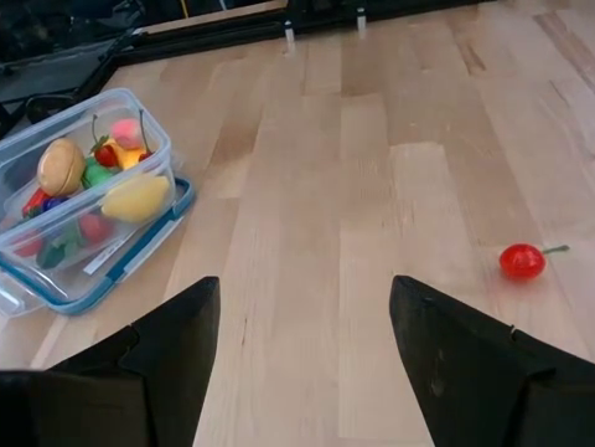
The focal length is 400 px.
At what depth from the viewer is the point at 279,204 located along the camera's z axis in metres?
0.362

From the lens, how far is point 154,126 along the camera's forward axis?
0.338 meters

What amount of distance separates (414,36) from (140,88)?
39.4 centimetres

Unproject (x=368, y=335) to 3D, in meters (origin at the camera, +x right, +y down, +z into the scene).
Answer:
(0.045, 0.072, 0.261)

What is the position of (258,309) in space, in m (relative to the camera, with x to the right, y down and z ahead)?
(-0.029, 0.062, 0.287)

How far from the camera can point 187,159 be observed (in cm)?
43.8

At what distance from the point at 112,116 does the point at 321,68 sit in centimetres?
27.0

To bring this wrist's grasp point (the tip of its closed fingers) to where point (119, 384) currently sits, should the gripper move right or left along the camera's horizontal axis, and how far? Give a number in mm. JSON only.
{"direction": "left", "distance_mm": 25}

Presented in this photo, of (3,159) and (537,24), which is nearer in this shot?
(3,159)

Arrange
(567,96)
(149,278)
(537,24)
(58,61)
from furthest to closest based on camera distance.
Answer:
(58,61), (537,24), (567,96), (149,278)

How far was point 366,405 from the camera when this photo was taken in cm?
23.2

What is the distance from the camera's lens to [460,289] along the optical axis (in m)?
0.275

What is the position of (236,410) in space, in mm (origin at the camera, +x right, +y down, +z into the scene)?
(-37, 113, 239)

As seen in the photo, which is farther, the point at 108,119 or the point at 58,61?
the point at 58,61

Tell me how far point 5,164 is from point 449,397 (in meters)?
0.457

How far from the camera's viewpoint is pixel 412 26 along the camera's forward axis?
563 millimetres

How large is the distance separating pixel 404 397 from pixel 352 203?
16.4 cm

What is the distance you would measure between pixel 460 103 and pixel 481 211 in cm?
15.5

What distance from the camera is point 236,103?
1.650 ft

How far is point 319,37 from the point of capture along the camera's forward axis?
59.0 centimetres

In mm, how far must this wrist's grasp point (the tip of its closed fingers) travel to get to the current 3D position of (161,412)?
52

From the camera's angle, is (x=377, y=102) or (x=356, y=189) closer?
(x=356, y=189)

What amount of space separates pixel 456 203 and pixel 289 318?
16.3cm

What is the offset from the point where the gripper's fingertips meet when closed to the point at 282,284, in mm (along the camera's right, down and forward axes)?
(-13, 26, 190)

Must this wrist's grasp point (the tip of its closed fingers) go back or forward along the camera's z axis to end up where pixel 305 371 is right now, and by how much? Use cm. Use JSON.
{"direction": "forward", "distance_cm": 14.0}

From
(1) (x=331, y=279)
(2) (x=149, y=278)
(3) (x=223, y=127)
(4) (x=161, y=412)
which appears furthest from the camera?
(3) (x=223, y=127)

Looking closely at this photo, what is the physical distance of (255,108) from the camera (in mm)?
487
